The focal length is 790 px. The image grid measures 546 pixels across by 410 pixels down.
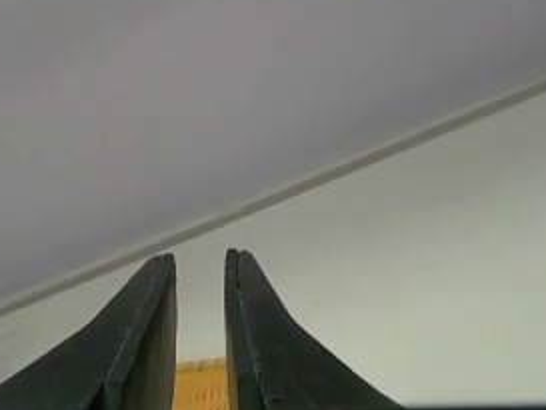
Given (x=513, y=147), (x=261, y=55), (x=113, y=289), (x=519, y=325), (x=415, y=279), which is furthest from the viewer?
(x=113, y=289)

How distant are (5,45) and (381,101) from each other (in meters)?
0.345

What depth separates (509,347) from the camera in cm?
51.1

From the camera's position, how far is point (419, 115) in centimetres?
73.7

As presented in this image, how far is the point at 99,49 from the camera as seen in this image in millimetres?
698

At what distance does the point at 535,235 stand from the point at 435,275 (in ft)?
0.246

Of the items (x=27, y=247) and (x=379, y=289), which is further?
(x=27, y=247)

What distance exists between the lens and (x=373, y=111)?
73.5 cm

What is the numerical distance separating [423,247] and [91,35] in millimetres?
339

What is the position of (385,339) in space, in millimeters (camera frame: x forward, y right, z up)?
(567, 78, -94)

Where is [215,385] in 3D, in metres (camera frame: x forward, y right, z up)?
(0.593, -0.044, -0.133)

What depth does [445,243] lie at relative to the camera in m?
0.604

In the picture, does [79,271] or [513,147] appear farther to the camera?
[79,271]

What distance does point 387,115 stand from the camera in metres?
0.738

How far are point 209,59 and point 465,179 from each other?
0.245 meters

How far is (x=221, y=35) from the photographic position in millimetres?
688

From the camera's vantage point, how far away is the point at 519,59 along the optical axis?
0.698m

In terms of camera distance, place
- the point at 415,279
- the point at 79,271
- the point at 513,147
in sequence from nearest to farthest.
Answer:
1. the point at 415,279
2. the point at 513,147
3. the point at 79,271

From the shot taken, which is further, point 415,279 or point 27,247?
point 27,247

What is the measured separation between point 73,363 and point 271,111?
65.2 cm

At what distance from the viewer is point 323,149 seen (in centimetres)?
76.5

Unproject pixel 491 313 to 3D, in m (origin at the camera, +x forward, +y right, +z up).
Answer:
(0.537, 0.144, -0.071)

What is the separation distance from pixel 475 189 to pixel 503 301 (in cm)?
11.8
